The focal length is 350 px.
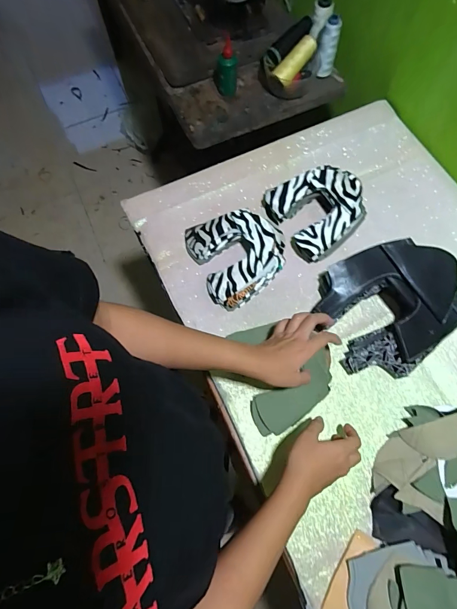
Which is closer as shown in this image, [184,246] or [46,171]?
[184,246]

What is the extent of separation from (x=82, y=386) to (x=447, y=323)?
0.500 metres

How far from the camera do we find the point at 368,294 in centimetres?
58.8

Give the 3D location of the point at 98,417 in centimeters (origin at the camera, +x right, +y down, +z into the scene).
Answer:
(-7.5, 6.5, 20.1)

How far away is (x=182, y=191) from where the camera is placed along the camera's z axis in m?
0.690

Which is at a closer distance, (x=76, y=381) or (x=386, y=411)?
(x=76, y=381)

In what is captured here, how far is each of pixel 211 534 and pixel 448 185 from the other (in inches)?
29.33

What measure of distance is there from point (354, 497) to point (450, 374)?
24.6 cm

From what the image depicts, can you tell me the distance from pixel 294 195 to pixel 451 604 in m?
0.620

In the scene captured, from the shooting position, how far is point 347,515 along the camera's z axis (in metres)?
0.495

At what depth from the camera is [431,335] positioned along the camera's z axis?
0.512 metres

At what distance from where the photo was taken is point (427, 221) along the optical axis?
0.671 metres

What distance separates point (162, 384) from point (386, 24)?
85.0cm

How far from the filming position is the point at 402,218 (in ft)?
2.236

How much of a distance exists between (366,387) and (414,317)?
0.133 m

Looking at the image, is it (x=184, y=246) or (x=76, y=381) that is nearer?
(x=76, y=381)

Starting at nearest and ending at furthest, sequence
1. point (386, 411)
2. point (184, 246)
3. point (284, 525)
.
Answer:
1. point (284, 525)
2. point (386, 411)
3. point (184, 246)

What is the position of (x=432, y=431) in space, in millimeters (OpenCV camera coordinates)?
(302, 188, 515)

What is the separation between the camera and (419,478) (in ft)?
1.574

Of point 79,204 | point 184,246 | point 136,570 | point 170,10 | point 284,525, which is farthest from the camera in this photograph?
point 79,204

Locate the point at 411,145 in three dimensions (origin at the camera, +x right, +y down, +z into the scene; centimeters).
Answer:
(37.7, -32.8, 71.5)

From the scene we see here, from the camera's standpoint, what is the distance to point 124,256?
58.40 inches

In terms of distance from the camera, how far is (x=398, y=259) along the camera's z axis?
535 mm
